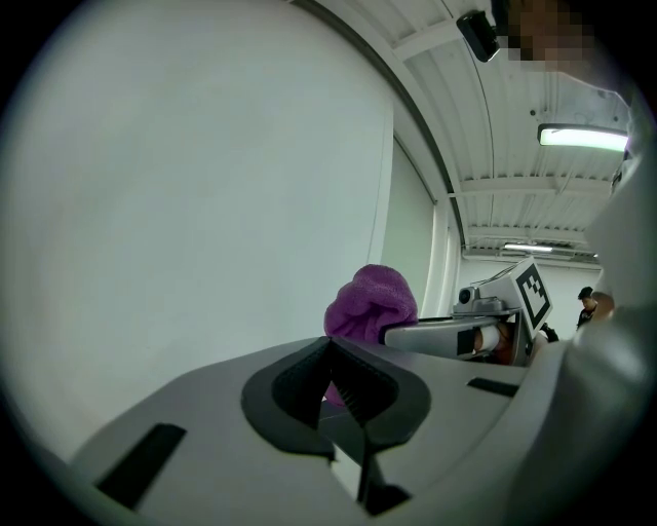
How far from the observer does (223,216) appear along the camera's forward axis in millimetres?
300

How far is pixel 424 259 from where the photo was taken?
5.696ft

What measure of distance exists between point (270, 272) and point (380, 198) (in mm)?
583

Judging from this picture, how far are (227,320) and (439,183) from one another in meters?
2.470

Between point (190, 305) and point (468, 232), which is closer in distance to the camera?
point (190, 305)

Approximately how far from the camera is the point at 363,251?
61.4 centimetres

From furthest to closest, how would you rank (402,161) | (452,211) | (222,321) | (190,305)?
(452,211) → (402,161) → (222,321) → (190,305)

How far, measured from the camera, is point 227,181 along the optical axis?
0.295m

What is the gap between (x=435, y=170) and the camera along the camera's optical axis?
1.474 meters

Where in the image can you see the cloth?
(372, 301)

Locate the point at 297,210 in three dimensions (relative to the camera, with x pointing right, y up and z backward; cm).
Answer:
(-8.9, 14.7, -41.6)

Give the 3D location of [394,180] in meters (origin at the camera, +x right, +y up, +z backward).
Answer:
(0.545, 0.683, -1.141)

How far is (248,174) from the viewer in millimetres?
323

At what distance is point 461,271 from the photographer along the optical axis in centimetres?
395.6

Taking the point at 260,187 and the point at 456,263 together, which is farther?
the point at 456,263

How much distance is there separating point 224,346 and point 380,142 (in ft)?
3.444

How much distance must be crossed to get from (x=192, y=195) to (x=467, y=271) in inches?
230.07

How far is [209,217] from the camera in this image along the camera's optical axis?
0.924 feet
